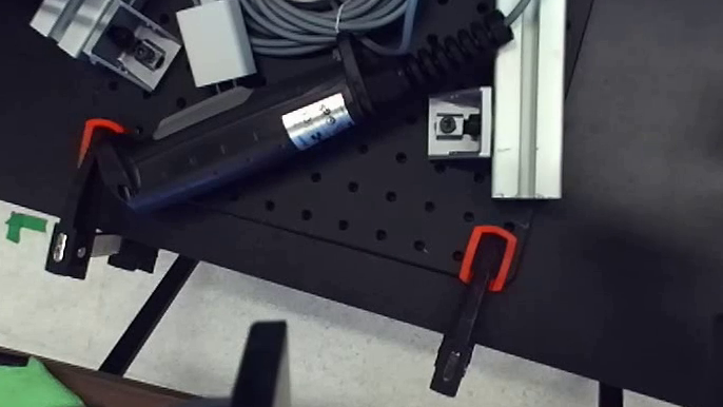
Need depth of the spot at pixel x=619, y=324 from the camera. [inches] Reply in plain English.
Seen from the camera, the spot at pixel x=619, y=324 lies at a depth of 17.4in.
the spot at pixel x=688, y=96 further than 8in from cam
Yes
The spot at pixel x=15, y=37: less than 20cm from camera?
No
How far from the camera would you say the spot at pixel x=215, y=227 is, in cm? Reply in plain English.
From the viewpoint of this photo, the spot at pixel x=215, y=227 is 50.5cm away.
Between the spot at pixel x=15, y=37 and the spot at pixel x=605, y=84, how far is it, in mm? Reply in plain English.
The vector from the spot at pixel x=605, y=84 to the spot at pixel x=15, y=37 has a length of 396mm.
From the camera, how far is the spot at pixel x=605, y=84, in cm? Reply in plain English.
Seen from the camera, the spot at pixel x=605, y=84 lies at a depth of 44.7cm.
